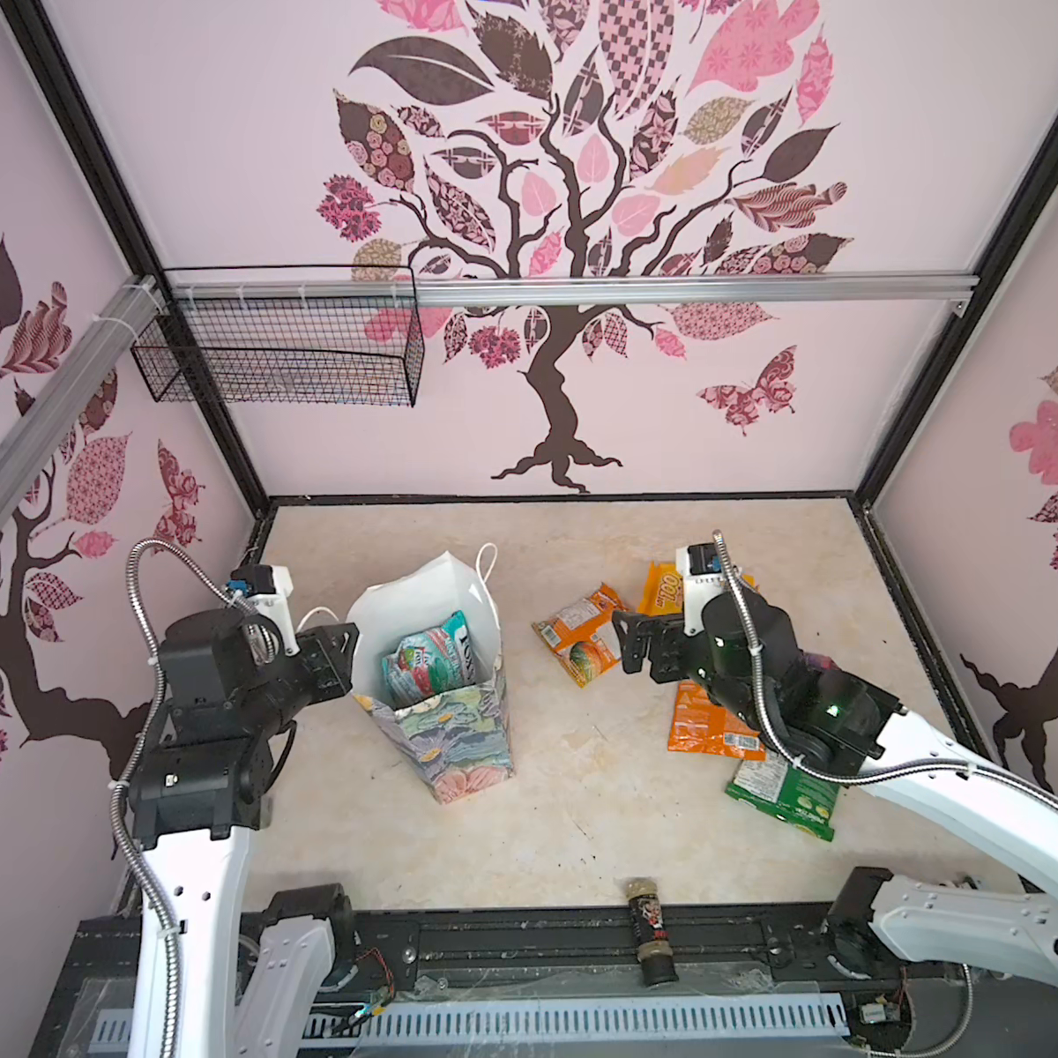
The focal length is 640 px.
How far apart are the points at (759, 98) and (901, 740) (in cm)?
75.3
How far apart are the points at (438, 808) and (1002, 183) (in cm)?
114.1
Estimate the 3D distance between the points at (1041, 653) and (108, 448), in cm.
125.6
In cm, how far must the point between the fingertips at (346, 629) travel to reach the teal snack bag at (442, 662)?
20.9
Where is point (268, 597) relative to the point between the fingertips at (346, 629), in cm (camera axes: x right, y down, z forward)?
-4.3, -4.2, -10.1
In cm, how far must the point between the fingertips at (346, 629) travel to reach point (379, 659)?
13.5
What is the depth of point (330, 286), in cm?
92.3
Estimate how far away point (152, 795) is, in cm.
44.7
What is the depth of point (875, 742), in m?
0.50
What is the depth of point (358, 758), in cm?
90.5
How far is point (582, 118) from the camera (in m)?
0.79
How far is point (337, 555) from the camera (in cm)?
114.0
